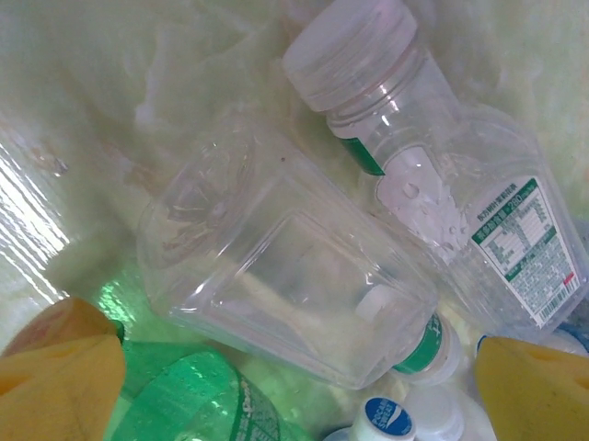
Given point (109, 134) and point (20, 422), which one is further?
point (109, 134)

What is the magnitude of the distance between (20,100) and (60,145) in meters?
0.02

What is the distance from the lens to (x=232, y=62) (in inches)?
5.10

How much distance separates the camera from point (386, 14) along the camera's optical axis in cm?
10.5

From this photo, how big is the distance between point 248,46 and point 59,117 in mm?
68

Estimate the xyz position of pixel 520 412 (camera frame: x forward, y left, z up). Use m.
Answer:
(0.078, -0.050, -0.042)

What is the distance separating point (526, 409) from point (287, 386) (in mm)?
141

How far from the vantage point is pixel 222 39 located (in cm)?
12.6

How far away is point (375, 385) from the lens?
227 mm

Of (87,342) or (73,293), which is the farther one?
(73,293)

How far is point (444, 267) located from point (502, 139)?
4.8 centimetres

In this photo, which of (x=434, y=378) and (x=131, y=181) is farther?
(x=434, y=378)

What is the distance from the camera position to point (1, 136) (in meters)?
0.11

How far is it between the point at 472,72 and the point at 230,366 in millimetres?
175

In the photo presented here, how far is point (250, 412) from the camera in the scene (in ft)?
0.46

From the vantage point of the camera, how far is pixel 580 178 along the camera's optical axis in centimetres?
22.9

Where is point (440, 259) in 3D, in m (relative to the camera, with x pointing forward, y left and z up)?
(0.128, -0.052, -0.014)

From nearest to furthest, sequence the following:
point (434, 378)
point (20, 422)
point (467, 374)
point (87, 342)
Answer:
point (20, 422), point (87, 342), point (434, 378), point (467, 374)

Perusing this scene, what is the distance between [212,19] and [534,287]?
0.16 metres

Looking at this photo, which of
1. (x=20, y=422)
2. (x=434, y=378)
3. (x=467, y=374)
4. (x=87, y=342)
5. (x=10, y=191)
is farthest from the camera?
(x=467, y=374)

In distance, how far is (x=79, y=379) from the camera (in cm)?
7.6

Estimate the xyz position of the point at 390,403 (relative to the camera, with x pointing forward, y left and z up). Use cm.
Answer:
(20.1, -5.4, -10.3)

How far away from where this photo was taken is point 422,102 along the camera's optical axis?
0.381ft
